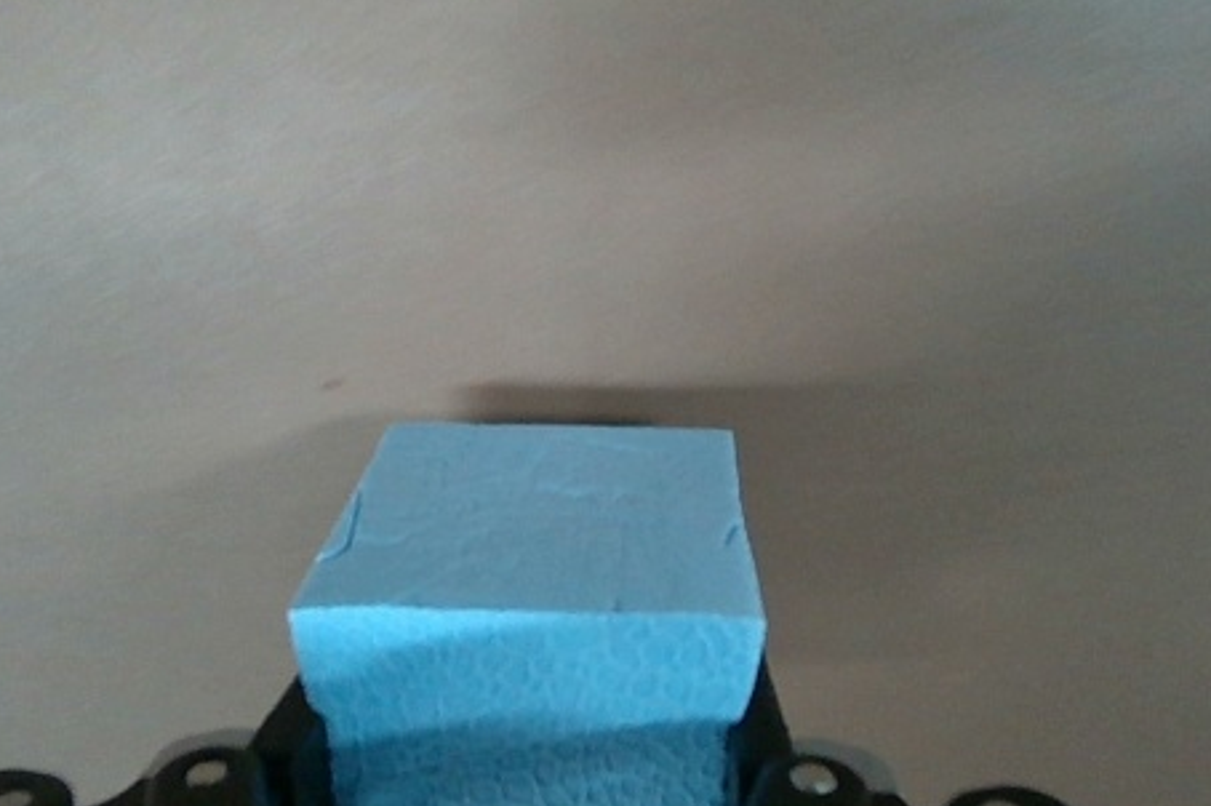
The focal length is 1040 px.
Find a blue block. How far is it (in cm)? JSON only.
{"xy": [529, 615], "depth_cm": 11.9}
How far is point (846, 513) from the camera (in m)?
0.202
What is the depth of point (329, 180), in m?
0.190
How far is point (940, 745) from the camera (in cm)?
21.3
